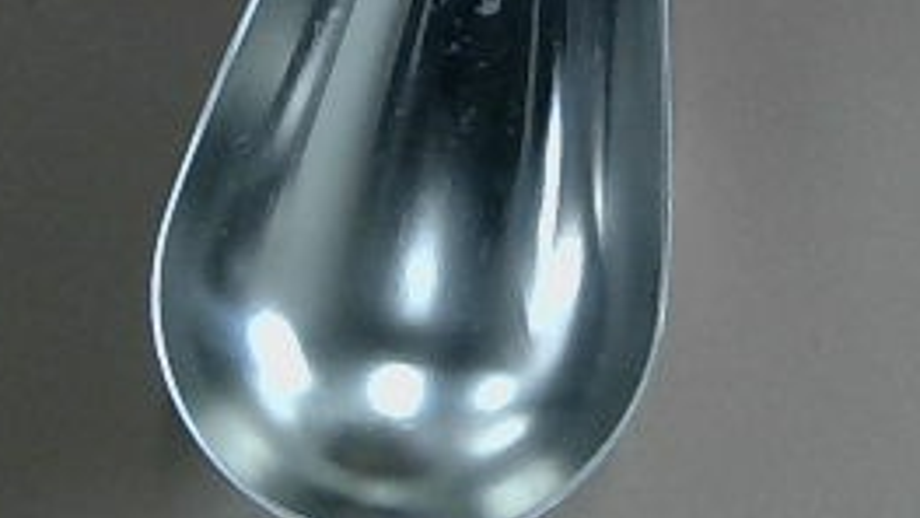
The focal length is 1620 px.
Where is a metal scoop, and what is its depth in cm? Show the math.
Position in the image: (418, 218)
Endpoints: (159, 343), (655, 343)
Apparent size = 655 − 159 = 496 px
Actual size ≈ 9.6 cm
Distance = focal length × actual size ÷ apparent size = 1620 × 9.6 ÷ 496 = 31.4 cm
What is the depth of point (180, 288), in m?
0.31
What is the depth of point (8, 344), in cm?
34.6
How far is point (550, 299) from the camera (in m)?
0.32
